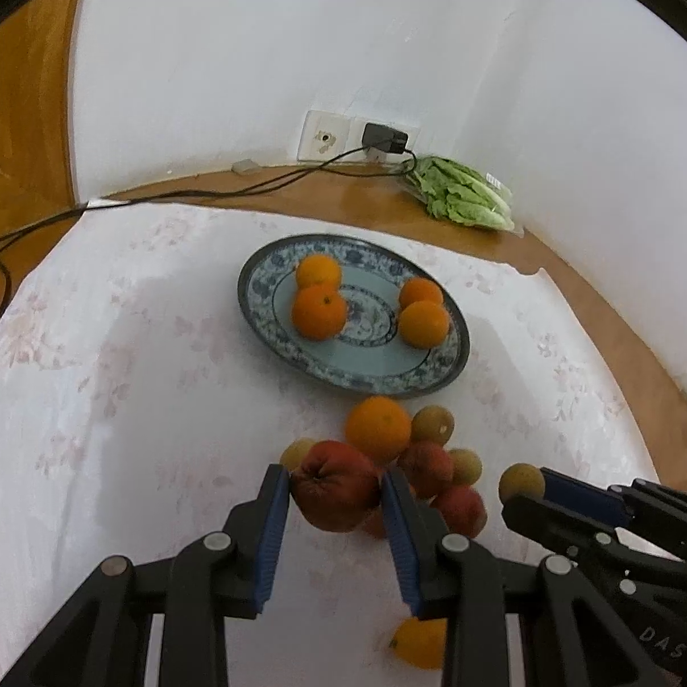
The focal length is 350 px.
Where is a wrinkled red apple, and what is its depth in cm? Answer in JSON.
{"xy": [335, 489], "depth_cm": 10.8}
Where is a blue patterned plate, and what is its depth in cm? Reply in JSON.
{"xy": [367, 358], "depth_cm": 23.2}
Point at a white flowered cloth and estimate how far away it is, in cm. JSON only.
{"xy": [123, 406], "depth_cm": 16.9}
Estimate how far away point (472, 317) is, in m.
0.308
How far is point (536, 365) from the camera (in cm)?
29.0
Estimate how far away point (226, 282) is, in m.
0.249
